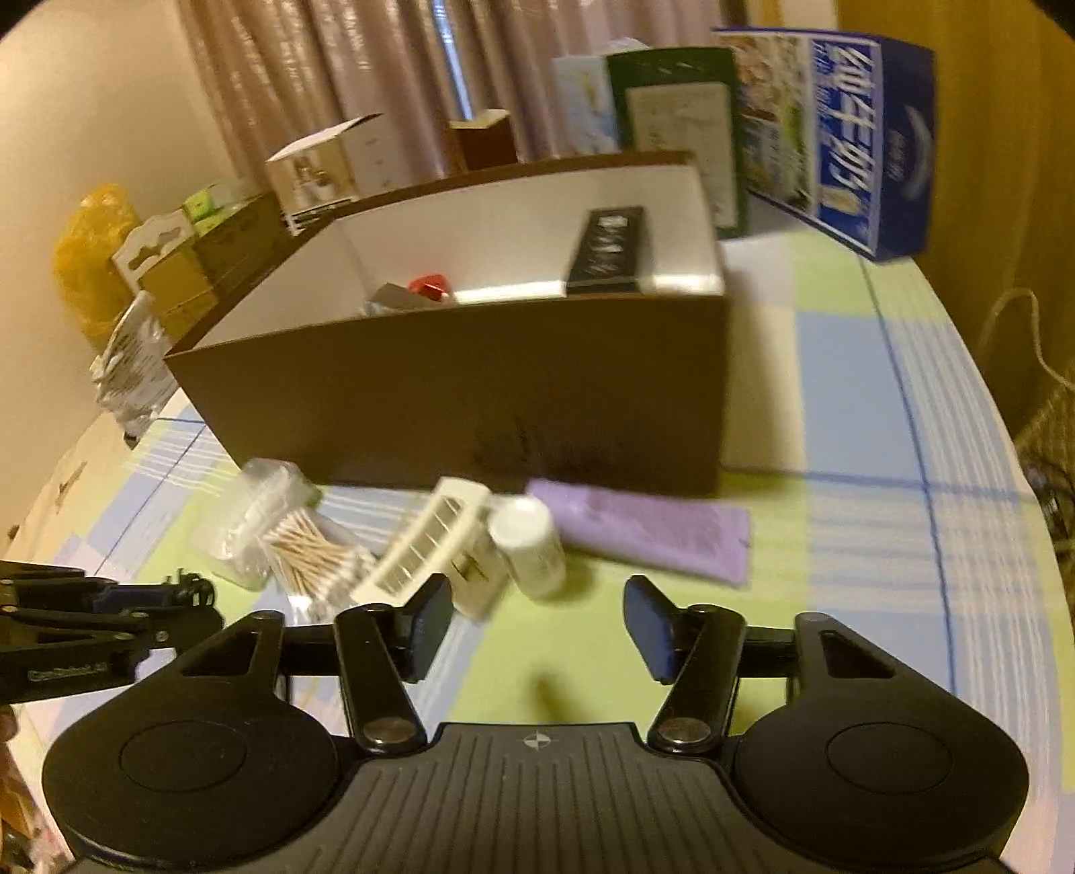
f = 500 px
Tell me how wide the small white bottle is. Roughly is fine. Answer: Width-wise, the small white bottle comes in at 2 cm.
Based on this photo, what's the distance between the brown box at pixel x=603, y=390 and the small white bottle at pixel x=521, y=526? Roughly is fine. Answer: The direct distance between the brown box at pixel x=603, y=390 and the small white bottle at pixel x=521, y=526 works out to 7 cm.
